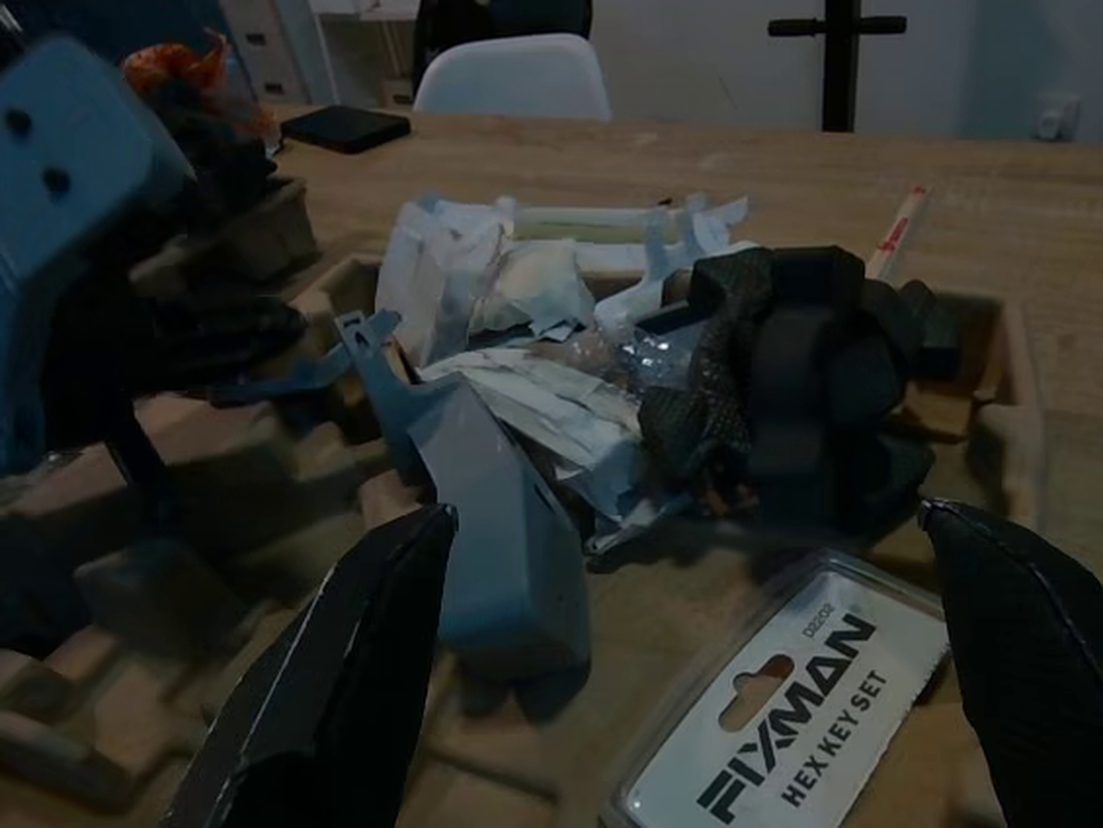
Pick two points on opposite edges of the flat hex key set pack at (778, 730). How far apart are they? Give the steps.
Physical span ≈ 4.4 cm
Edges: (705, 689), (867, 779)
Span in pixels = √((867 − 705)² + (779 − 689)²) = 185 px
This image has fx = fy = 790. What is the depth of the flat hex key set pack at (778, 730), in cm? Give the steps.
Distance from the camera = focal length × physical span ÷ span in pixels = 790 × 4.4 ÷ 185 = 18.8 cm
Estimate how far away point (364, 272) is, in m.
0.396
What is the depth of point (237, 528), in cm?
27.9
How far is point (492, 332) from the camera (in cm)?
32.9
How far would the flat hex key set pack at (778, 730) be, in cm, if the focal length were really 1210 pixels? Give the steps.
Distance from the camera = focal length × physical span ÷ span in pixels = 1210 × 4.4 ÷ 185 = 28.8 cm
